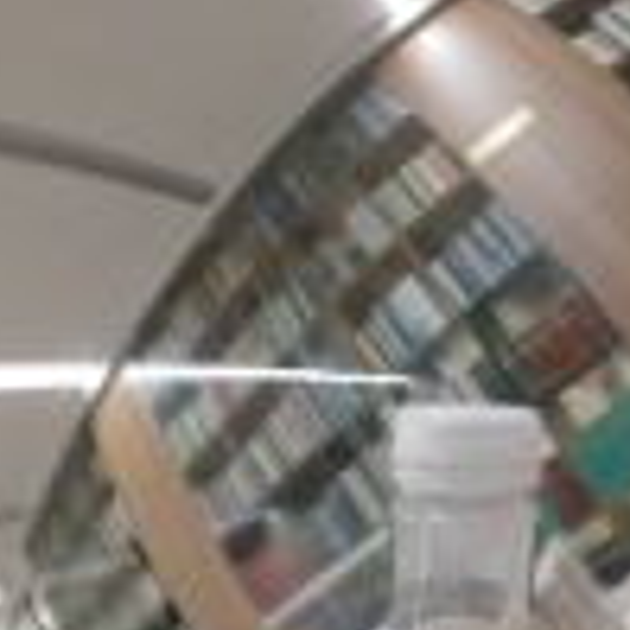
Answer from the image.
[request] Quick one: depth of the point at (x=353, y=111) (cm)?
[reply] 276.6 centimetres
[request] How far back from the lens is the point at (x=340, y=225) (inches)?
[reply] 105.6 inches
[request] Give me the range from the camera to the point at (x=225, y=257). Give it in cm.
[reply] 310.3 centimetres
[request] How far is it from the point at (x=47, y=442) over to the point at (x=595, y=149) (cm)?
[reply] 400.1 centimetres
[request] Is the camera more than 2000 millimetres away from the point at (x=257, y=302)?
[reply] yes
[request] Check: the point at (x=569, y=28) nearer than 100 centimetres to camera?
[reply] no
